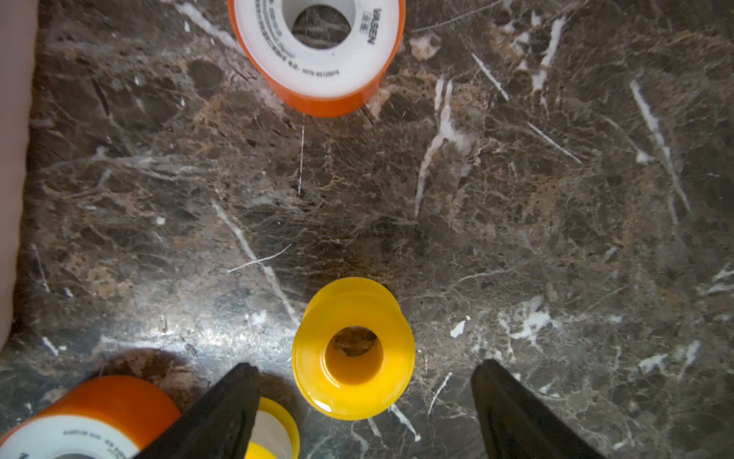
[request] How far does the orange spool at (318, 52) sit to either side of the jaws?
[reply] The lateral offset of the orange spool at (318, 52) from the gripper fingertips is 0.021 m left.
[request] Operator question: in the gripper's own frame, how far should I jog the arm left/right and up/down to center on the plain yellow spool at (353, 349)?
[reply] Aligning the claw with the plain yellow spool at (353, 349) in the tool frame takes 0.008 m left and 0.036 m down.
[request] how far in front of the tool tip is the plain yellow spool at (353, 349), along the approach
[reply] Moving straight along its axis, the tool tip reaches the level of the plain yellow spool at (353, 349) after 0.040 m.
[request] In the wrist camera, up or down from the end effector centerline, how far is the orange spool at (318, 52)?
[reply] On the wrist cam picture, the orange spool at (318, 52) is away from where the fingers aim, vertically, by 0.101 m up.
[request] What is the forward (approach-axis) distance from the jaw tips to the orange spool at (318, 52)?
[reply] The along-axis distance from the fingertips to the orange spool at (318, 52) works out to 0.065 m.
